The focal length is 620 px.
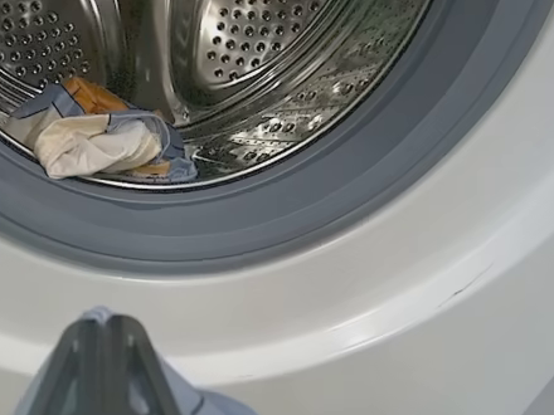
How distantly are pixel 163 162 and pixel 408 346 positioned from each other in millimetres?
180

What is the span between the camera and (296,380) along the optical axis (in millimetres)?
381

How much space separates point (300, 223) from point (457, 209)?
84 mm

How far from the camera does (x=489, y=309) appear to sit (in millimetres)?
385

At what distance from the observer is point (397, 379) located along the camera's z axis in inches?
15.93

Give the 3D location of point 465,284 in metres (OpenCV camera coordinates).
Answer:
(0.099, 0.043, 0.369)

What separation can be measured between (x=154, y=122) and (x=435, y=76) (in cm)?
14.6

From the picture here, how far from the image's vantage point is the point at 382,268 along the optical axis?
0.365 meters

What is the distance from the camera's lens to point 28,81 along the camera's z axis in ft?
1.061

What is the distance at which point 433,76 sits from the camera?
317 mm

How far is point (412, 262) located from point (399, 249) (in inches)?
0.48

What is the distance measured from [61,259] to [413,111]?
0.190 metres

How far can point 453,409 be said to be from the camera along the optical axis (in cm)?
44.0

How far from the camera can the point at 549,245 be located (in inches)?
14.33

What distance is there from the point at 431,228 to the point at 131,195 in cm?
16.2

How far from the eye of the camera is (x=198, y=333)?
360 mm

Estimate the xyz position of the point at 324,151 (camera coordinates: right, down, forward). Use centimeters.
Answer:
(2.3, -3.0, 34.4)

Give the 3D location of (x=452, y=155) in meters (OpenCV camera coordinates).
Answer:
(0.083, -0.026, 0.334)
